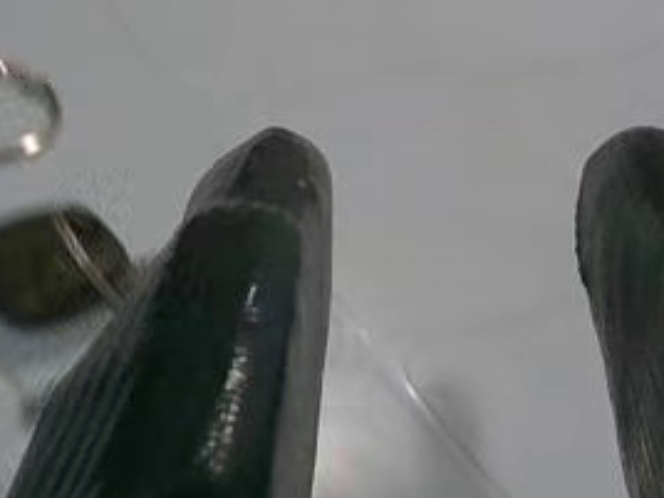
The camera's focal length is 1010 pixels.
Query: Camera-wise, the spot at pixel (249, 226) or the spot at pixel (353, 405), which is closer?
Result: Pretty sure it's the spot at pixel (249, 226).
Query: How far into the scene is the spot at pixel (412, 496), counting from the camera? In cm, please.
Result: Roughly 22.7 centimetres.
Query: Need depth of the spot at pixel (283, 305) from the camera. In cm, please.
Result: Its depth is about 7.0 centimetres.
Query: What is the depth value of the spot at pixel (204, 241)? In cm, please.
Result: The spot at pixel (204, 241) sits about 7.4 centimetres away.
